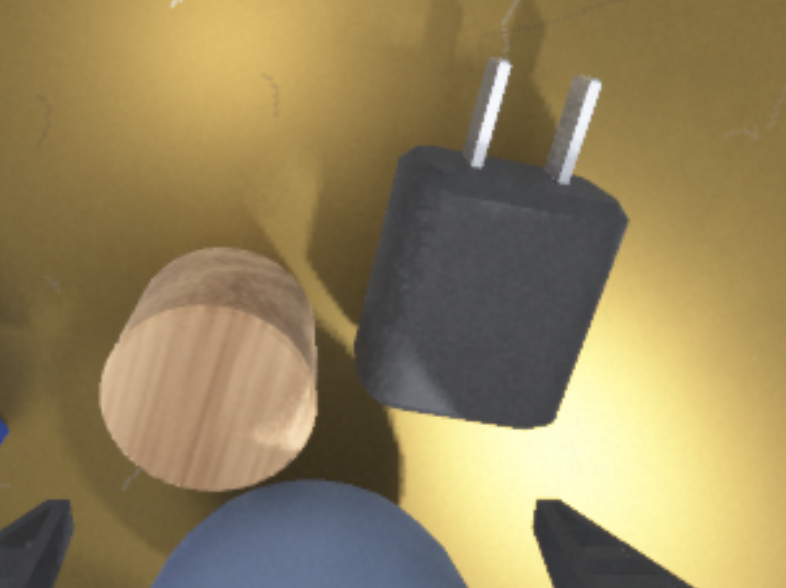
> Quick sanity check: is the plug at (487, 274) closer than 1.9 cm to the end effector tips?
no
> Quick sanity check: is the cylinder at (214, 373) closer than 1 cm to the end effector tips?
no
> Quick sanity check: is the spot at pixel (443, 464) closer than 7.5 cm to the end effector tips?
yes
